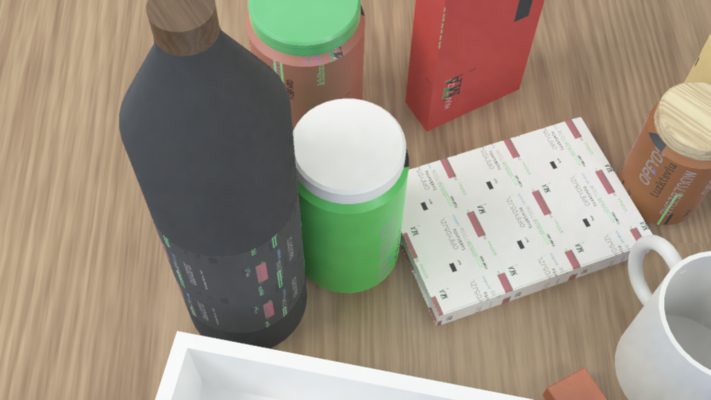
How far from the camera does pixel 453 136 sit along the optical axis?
28.47 inches

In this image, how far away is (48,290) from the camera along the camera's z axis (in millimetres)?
648

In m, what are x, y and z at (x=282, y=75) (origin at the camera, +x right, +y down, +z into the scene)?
(-0.051, -0.088, 0.610)

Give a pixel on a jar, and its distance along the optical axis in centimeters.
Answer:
(350, 193), 52.6 centimeters

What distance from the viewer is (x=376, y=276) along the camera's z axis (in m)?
0.633

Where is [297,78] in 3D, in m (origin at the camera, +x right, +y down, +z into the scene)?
(-0.040, -0.085, 0.610)

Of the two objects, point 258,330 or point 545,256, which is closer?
point 258,330

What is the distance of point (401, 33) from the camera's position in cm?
77.9

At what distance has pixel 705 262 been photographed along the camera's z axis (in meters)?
0.563

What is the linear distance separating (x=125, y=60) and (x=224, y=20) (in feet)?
0.311

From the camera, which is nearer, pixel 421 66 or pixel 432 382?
pixel 432 382

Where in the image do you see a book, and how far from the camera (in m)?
(515,220), 0.659 m

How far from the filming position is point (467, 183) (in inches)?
26.59

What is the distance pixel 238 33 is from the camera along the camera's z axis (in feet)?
2.548

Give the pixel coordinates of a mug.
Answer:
[651, 337]

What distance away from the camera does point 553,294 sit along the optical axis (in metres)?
0.651

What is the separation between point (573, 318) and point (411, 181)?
0.521ft

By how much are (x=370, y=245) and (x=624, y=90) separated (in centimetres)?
30.3

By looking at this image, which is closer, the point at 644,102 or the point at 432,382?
the point at 432,382
